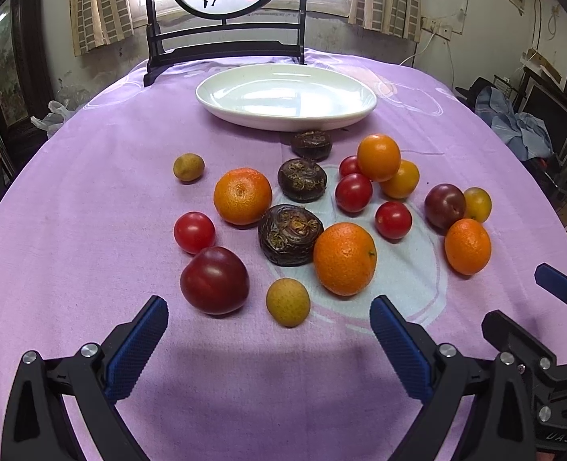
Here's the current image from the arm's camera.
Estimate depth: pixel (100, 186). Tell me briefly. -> Pixel (100, 186) sits about 8.1 inches away.
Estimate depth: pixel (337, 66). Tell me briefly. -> Pixel (337, 66) sits about 18.5 inches away.
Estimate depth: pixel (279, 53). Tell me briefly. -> Pixel (279, 53) sits about 17.9 inches away.
